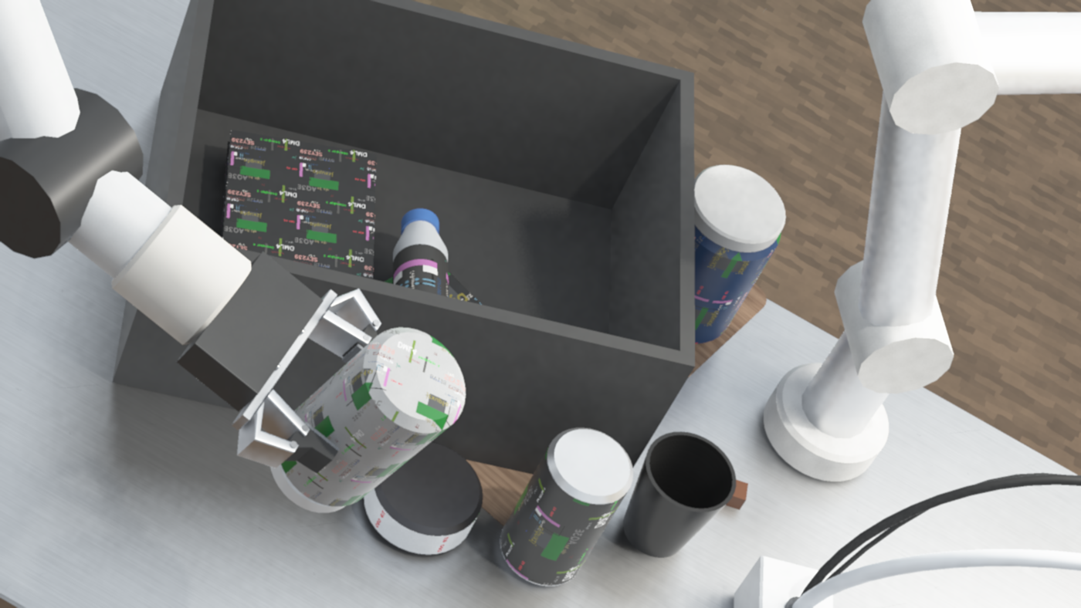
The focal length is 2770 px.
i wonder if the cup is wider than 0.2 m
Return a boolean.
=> False
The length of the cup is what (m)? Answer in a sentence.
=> A ruler laid along the cup would read about 0.10 m.
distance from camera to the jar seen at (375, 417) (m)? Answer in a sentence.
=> Seen from the camera, the jar seen at (375, 417) lies at a depth of 1.71 m.
